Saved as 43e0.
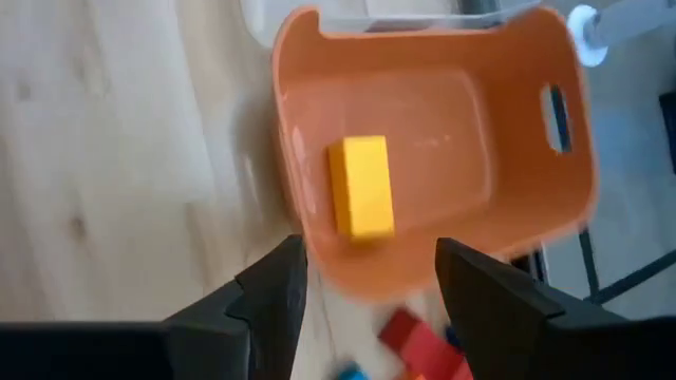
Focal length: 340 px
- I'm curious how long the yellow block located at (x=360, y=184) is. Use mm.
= 69
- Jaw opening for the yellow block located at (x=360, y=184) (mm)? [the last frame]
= 39
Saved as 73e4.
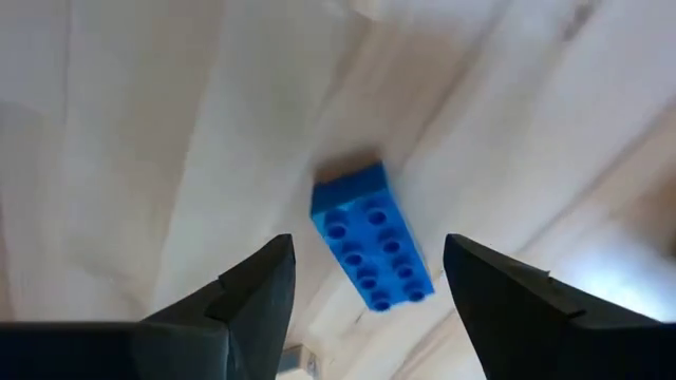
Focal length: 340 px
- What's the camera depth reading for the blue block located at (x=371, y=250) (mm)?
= 138
